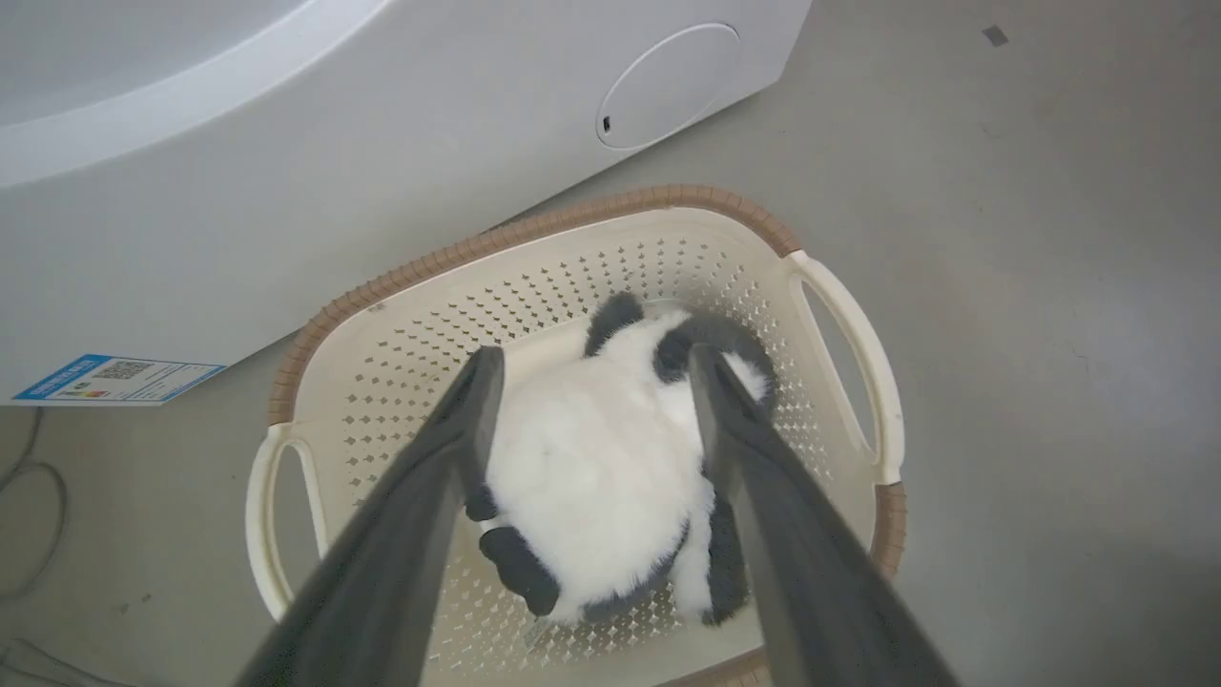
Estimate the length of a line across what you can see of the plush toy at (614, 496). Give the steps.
Real span ≈ 21.4 cm
Edge pixels: (596, 618), (645, 300)
Span in pixels = sqrt((645 - 596)^2 + (618 - 300)^2) = 322 px
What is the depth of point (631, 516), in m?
0.245
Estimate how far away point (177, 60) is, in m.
0.176
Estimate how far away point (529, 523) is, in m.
0.248
